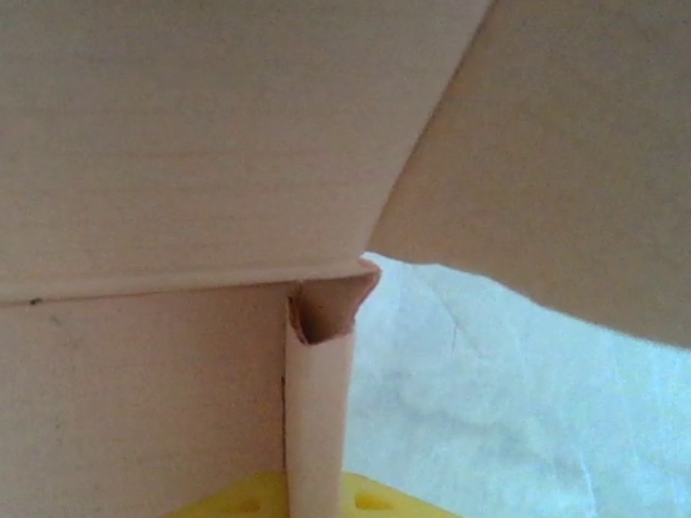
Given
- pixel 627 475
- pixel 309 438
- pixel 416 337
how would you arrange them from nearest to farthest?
1. pixel 309 438
2. pixel 416 337
3. pixel 627 475

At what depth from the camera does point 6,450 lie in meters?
0.09

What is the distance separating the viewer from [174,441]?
10.0 centimetres

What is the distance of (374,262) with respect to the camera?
0.11 m

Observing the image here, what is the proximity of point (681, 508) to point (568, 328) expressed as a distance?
6.0 centimetres

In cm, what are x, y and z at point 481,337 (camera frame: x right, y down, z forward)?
(2.7, 1.6, 11.9)

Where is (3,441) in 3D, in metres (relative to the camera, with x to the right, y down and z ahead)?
(-0.057, 0.030, 0.091)

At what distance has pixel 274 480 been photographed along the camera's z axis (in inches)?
3.32

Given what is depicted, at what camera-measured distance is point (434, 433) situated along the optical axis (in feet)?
0.39

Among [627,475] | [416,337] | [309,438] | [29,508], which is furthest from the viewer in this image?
[627,475]

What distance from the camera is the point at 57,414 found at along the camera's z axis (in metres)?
0.09

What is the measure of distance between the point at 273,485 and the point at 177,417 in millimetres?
26

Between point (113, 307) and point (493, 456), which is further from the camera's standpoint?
point (493, 456)

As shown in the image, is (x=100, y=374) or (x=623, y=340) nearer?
(x=100, y=374)

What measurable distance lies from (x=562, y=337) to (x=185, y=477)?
0.08 meters

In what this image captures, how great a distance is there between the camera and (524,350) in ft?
0.41

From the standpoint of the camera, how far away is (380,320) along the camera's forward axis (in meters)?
0.11

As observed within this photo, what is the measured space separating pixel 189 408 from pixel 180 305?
0.02m

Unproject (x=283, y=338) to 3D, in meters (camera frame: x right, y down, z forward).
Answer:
(-0.011, 0.014, 0.104)

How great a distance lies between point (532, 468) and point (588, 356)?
27 millimetres

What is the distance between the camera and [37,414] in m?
0.09

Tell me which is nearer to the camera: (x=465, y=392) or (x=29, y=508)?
(x=29, y=508)
